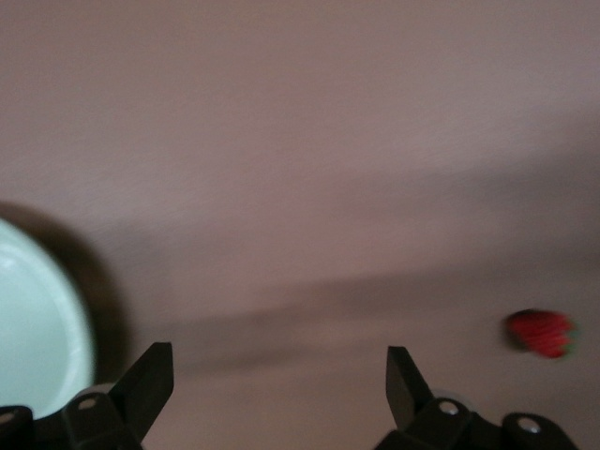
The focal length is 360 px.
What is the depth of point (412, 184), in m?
0.248
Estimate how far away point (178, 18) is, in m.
0.239
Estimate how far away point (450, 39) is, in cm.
24.1
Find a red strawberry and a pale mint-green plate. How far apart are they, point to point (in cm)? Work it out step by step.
Red strawberry: at (545, 332), depth ≈ 23.8 cm
Pale mint-green plate: at (47, 347), depth ≈ 24.9 cm
Difference in the image plane ≈ 33.7 cm
Depth difference = 24.9 - 23.8 = 1.1 cm
Distance = √(difference in the image plane² + depth difference²) = √(33.7² + 1.1²) = 33.7 cm
